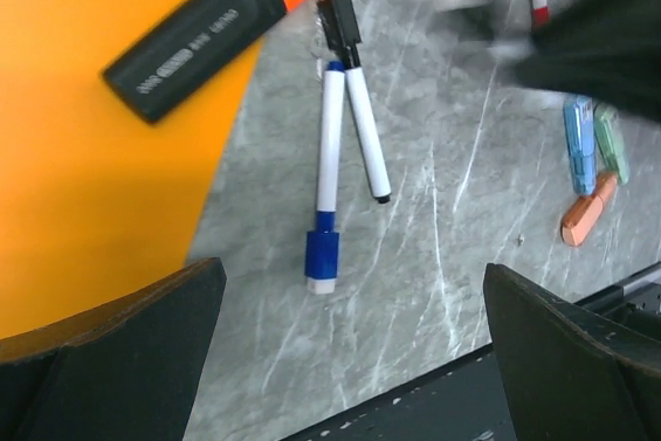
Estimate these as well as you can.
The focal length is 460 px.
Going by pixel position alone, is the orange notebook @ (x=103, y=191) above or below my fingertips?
Above

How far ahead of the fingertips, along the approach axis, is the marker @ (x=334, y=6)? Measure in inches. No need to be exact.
5

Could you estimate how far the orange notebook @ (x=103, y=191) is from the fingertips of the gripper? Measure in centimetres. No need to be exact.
10

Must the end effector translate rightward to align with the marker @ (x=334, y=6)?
No

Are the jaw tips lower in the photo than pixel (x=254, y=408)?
No

